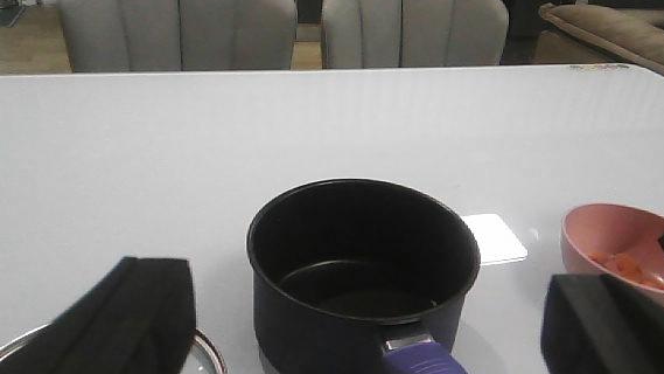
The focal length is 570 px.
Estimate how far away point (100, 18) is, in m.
1.18
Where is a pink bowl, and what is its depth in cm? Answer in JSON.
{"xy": [602, 231], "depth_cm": 54.3}
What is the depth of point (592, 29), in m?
1.72
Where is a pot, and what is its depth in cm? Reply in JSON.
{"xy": [367, 265], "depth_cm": 52.2}
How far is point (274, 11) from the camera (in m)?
1.26
